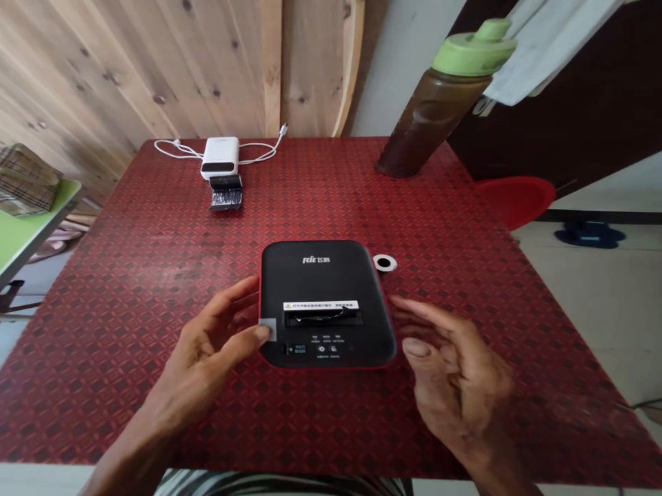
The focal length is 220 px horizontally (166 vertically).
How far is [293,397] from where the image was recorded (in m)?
0.251

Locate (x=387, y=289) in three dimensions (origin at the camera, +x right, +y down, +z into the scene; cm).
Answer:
(7.7, 8.0, 35.2)

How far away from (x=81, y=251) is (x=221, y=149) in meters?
0.363

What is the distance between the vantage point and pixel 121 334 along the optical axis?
0.238 m

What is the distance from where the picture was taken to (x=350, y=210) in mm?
424

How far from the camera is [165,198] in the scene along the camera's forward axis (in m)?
0.368

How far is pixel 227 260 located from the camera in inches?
12.72

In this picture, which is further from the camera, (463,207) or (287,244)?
(463,207)

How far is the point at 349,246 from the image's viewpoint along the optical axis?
26.3cm

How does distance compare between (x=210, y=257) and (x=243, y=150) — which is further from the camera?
(x=243, y=150)

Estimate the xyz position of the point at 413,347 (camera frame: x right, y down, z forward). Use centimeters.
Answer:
(5.8, 9.8, 18.5)

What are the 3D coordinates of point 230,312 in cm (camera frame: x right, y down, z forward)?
(-11.4, 9.8, 23.3)

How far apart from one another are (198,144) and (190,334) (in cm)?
56.7

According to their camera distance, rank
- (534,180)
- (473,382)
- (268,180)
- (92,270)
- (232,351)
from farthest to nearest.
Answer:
(534,180) > (268,180) > (92,270) > (473,382) > (232,351)

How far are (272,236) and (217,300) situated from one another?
0.612 feet

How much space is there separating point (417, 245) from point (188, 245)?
380 mm

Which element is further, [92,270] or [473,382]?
[92,270]

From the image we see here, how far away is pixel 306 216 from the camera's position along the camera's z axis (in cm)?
39.7

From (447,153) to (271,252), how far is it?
0.538 metres

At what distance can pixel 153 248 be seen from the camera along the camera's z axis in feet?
1.019

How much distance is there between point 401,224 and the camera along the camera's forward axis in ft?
1.398

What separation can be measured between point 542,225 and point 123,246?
2.112 m

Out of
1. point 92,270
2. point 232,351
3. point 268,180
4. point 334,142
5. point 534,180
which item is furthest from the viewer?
point 534,180
